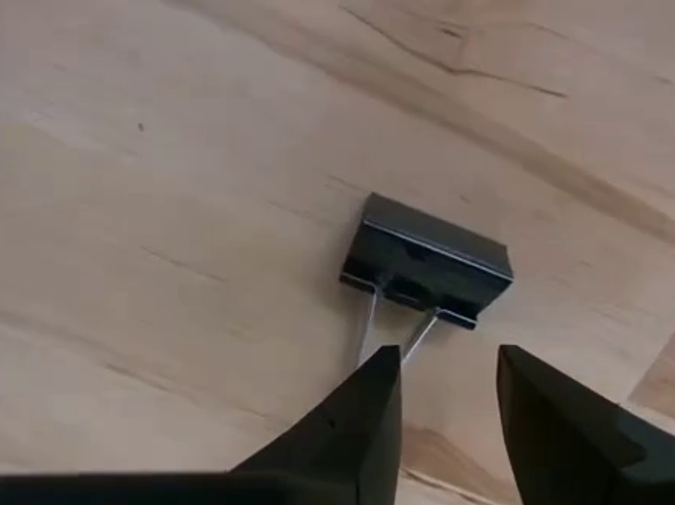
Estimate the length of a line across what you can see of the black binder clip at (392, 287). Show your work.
Physical span ~ 3.2 cm
Edges: (342, 268), (477, 320)
Span in the image = sqrt((477 - 342)**2 + (320 - 268)**2) = 145 px
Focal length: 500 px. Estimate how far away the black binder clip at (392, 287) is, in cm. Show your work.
Depth = focal length * physical span / span in the image = 500 * 3.2 / 145 = 11.0 cm
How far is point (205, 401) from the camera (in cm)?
11.7
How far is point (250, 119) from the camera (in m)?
0.095
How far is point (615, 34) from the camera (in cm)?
9.3
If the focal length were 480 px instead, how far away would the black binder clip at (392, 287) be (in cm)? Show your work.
Depth = focal length * physical span / span in the image = 480 * 3.2 / 145 = 10.6 cm
